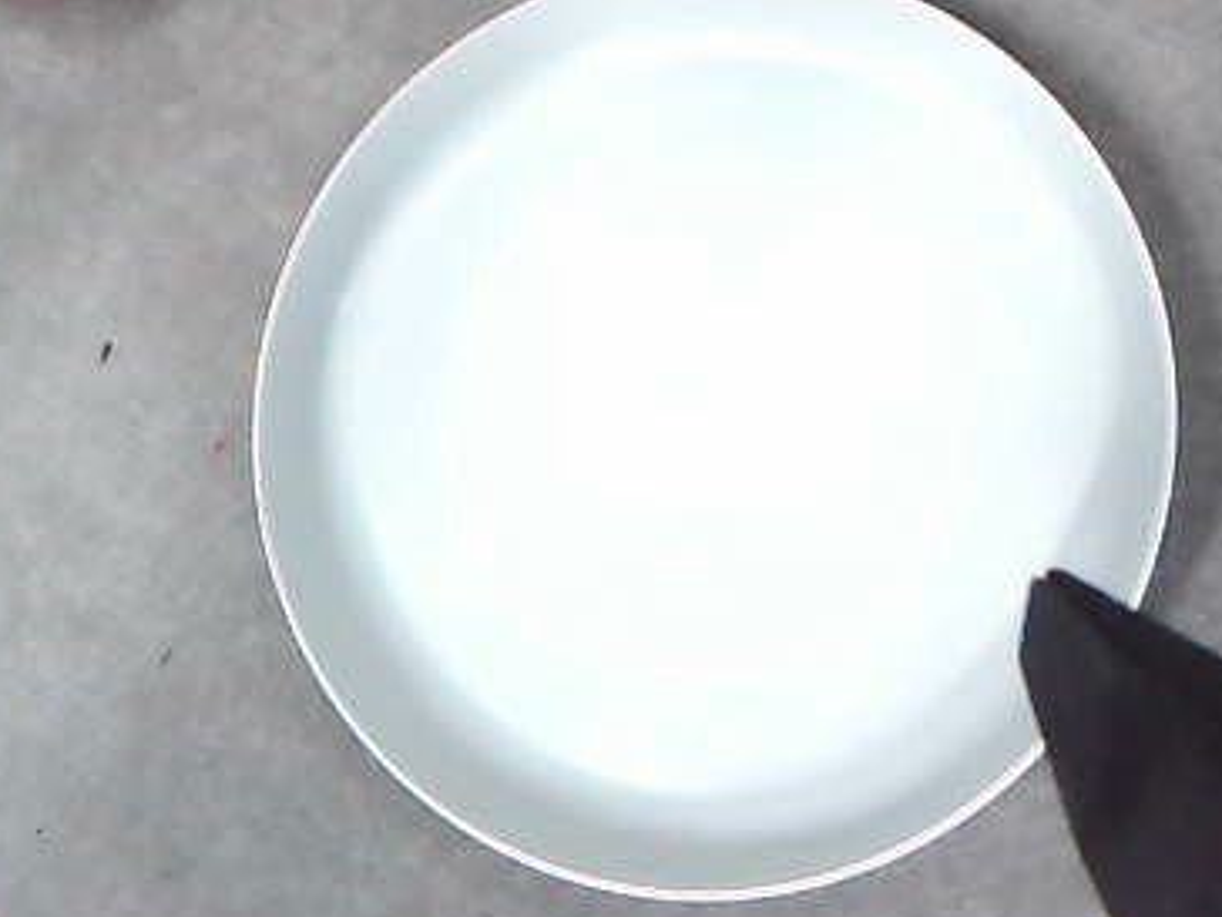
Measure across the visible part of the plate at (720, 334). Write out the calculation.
Real size ≈ 18.3 cm
Edges: (451, 821), (968, 27)
Size in the image = √((968 − 451)² + (821 − 27)²) = 947 px
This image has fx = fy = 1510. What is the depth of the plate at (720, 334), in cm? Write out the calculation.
Distance = focal length × real size / size in the image = 1510 × 18.3 / 947 = 29.2 cm
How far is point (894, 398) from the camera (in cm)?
29.5
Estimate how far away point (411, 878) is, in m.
0.316
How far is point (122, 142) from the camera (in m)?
0.392
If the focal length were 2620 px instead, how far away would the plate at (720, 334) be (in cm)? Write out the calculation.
Distance = focal length × real size / size in the image = 2620 × 18.3 / 947 = 50.6 cm
